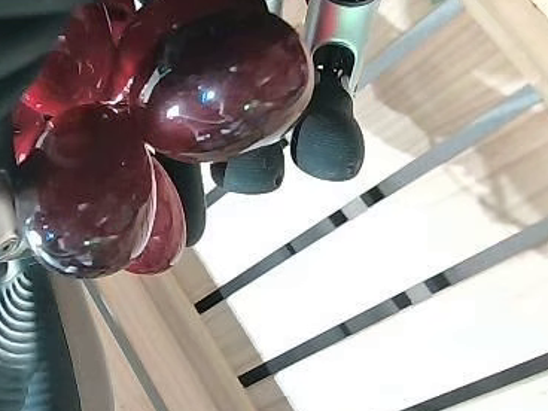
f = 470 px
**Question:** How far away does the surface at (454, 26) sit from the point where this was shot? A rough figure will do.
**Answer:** 323mm

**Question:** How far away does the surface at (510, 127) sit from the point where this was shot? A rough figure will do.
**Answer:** 318mm

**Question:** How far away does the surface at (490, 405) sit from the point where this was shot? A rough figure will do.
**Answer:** 339mm

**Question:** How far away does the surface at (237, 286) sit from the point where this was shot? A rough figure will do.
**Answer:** 408mm

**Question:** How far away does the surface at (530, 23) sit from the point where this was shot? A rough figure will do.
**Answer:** 270mm

